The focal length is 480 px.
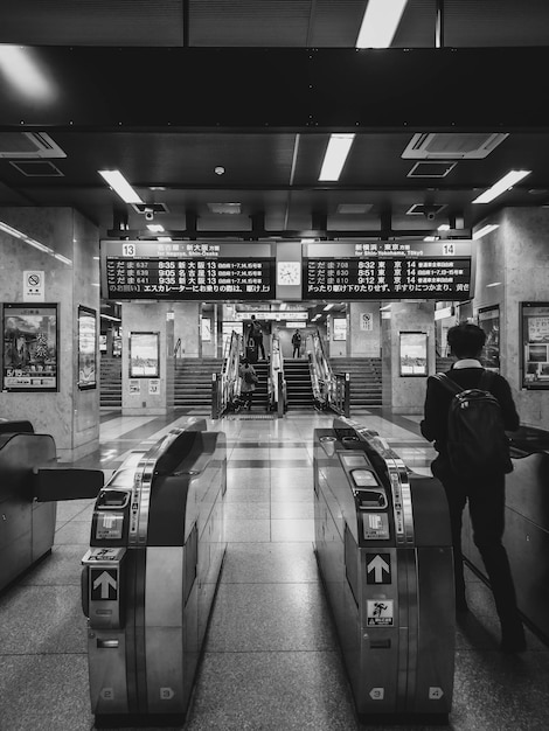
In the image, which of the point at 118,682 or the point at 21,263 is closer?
the point at 118,682

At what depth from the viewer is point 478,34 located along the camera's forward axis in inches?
153

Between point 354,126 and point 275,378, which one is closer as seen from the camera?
point 354,126

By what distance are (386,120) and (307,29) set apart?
1.89 metres

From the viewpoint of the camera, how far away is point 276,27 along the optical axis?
377 centimetres

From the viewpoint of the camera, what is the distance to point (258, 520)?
15.2 ft

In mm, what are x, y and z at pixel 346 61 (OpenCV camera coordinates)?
(376, -1593, 2486)

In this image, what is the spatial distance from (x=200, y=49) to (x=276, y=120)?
51 cm

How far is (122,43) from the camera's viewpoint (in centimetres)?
403

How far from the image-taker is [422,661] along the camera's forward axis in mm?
1980

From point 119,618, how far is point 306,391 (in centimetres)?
1404

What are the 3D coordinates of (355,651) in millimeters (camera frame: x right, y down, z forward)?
(353, 1244, 2068)

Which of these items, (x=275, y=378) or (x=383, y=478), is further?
(x=275, y=378)

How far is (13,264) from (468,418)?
684 centimetres

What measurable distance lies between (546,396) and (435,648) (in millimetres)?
5843

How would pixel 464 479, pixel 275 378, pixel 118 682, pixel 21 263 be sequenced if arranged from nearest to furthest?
1. pixel 118 682
2. pixel 464 479
3. pixel 21 263
4. pixel 275 378

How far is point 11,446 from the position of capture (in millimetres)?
3326

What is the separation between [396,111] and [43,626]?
139 inches

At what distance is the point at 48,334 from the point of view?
7.02 metres

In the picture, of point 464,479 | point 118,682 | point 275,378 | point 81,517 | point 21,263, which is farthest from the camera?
point 275,378

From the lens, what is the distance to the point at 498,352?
711 centimetres

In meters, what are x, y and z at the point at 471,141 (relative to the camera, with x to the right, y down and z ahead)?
(1.93, -2.19, 4.66)

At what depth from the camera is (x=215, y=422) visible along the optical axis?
11648mm
